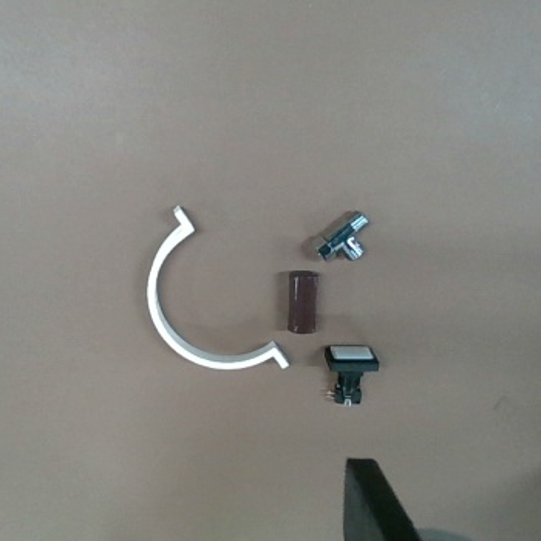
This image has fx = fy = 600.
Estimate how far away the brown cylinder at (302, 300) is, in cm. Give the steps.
Actual size: about 6.4 cm
Edges: (301, 333), (304, 271)
Size in the image = sqrt((304 - 301)^2 + (333 - 271)^2) = 62 px
Distance from the camera = focal length * actual size / size in the image = 600 * 6.4 / 62 = 61.9 cm
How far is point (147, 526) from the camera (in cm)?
68.5
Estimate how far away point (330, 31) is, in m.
0.578
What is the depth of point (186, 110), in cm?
59.3
